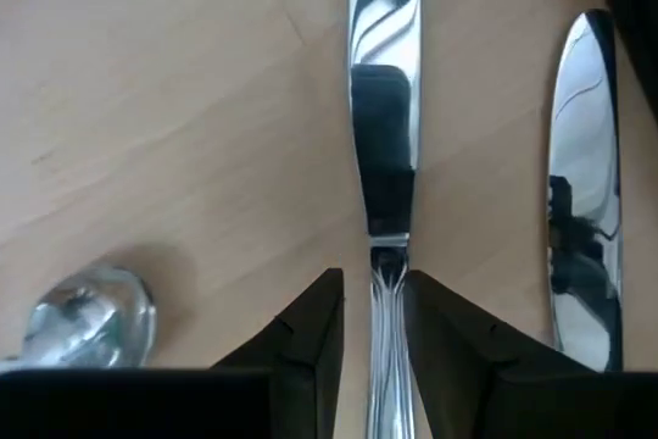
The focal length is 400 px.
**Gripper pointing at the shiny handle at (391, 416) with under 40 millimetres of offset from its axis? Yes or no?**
No.

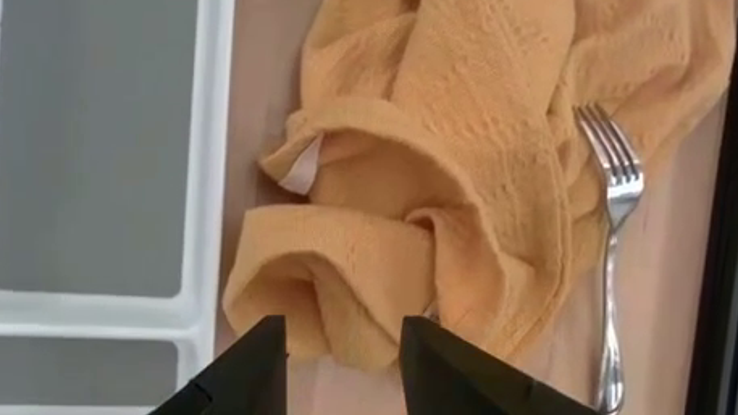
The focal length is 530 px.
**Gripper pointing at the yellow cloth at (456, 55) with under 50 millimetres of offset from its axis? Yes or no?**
No.

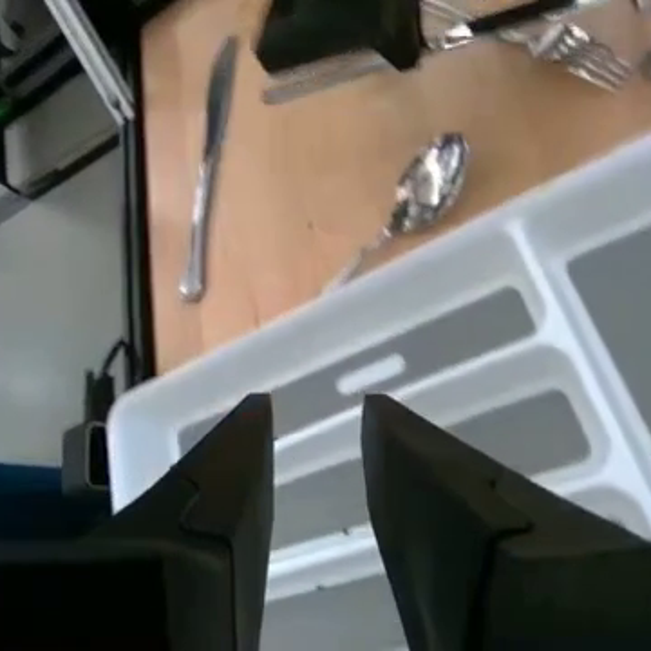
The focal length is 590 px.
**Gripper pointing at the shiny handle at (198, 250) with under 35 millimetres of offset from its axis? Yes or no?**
No.

